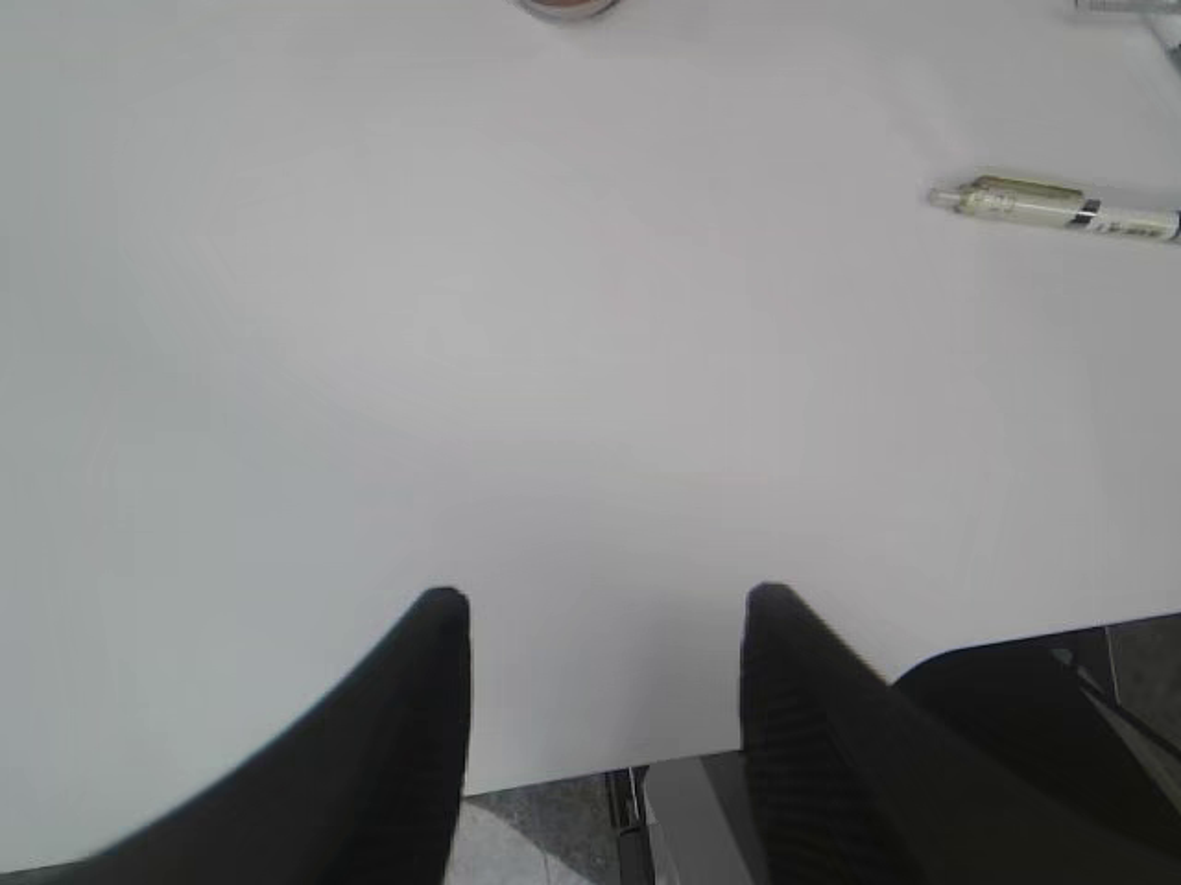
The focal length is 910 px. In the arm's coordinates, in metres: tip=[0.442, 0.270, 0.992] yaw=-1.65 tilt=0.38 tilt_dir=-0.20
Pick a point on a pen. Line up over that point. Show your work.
Pen: pixel (993, 198)
Where the gripper would land: (573, 498)
Offset right in the picture ~ 0.156 m
Offset up in the picture ~ 0.114 m
Picture right, in the arm's axes = (cos(yaw), sin(yaw)) = (cos(-1.65), sin(-1.65)) = (-0.079, -0.997)
Picture up, in the arm's axes = (-sin(yaw), cos(yaw)) = (0.997, -0.079)
Move = offset right * picture right + offset up * picture up = 0.156 * (-0.079, -0.997) + 0.114 * (0.997, -0.079) = (0.101, -0.165) m
New position = tip + move = (0.442, 0.270) + (0.101, -0.165) = (0.543, 0.105) m
Length of the move = sqrt(0.101**2 + (-0.165)**2) = 0.193 m
Lined up before the move (within 0.02 m)? 0.193 >= 0.02, so no
